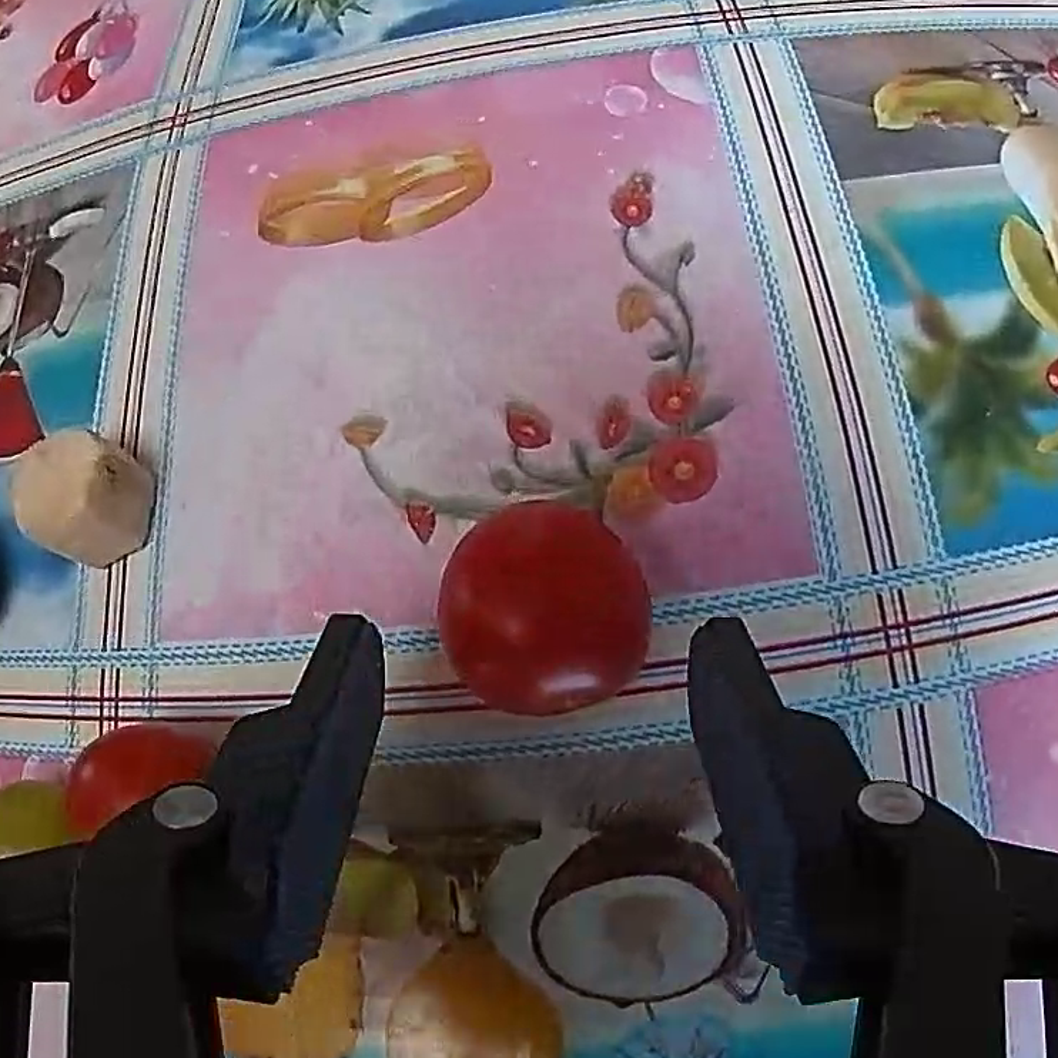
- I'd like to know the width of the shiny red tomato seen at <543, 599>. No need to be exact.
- Around 3 cm across.
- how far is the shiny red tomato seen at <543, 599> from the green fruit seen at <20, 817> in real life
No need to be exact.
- 10 cm or so.
